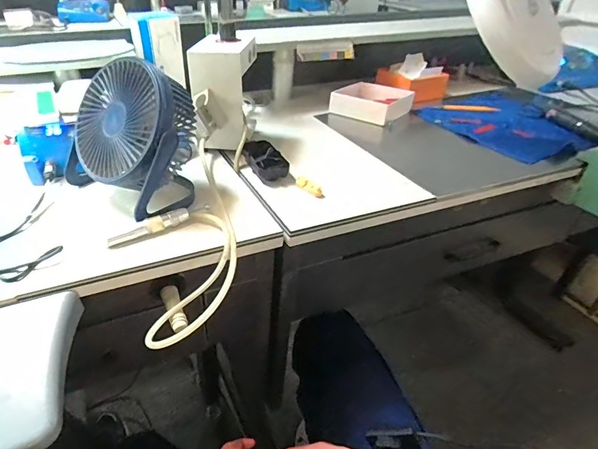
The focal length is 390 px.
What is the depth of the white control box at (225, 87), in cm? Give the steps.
Opposite edges: (218, 35), (218, 150)
True size ≈ 19.3 cm
Size in pixels = 150 - 35 = 115 px
Distance = focal length · true size / size in pixels = 390 · 19.3 / 115 = 65.5 cm
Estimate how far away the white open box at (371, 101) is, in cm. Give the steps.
Opposite edges: (330, 95), (409, 111)
True size ≈ 17.7 cm
Size in pixels = √((409 - 330)² + (111 - 95)²) = 81 px
Distance = focal length · true size / size in pixels = 390 · 17.7 / 81 = 85.2 cm
